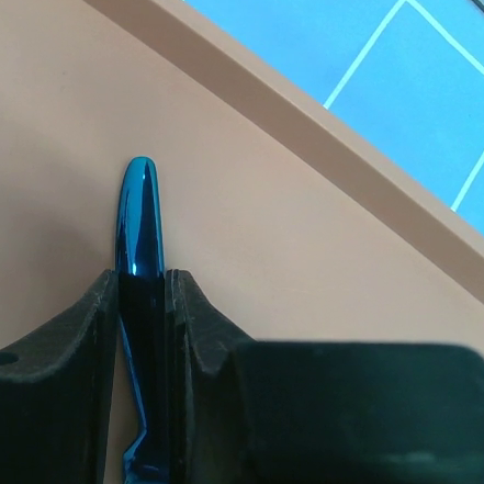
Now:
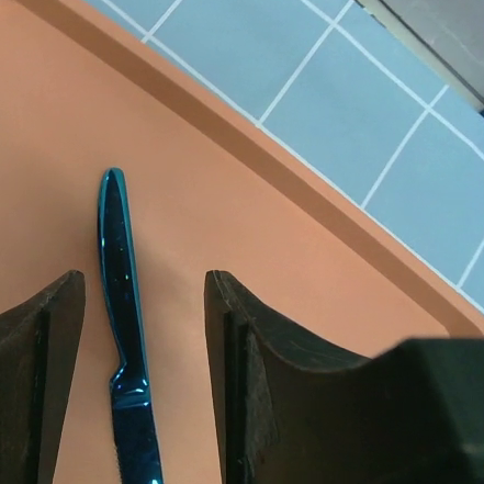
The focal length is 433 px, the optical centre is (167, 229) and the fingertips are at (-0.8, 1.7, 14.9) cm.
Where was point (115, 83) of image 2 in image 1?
[137, 51]
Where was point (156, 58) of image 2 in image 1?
[185, 12]
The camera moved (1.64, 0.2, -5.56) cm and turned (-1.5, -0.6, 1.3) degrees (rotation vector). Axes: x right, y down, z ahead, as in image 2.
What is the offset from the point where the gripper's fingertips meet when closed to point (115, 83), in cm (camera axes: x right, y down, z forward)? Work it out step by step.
Match in image 1: (137, 51)
Lens distortion: small
Corrected for the turn = (137, 51) rotated by (1.5, 0.6, -1.3) degrees = (137, 38)
Parallax in y = 38 - 83 = -45 px
Pixels from centre = 38 - 229 = -191 px
Depth = (focal length * move down - pixels from centre * move ahead) / parallax = (433 * 0.2 - (-191) * (-5.56)) / (-45) = (86.6 - 1061.96) / (-45) = -975.36 / (-45) = 21.7 cm
Right of the camera = (x - centre x) * depth / focal length = (115 - 167) * 21.7 / 433 = -2.6 cm
Down from the camera = (y - centre y) * depth / focal length = (83 - 229) * 21.7 / 433 = -7.3 cm
Offset = (right, down, depth) - fingertips = (-2.6, -7.3, 21.7) - (-0.8, 1.7, 14.9) = (-1.8, -9.0, 6.8) cm
If I closed now, would that point be between the fingertips? no
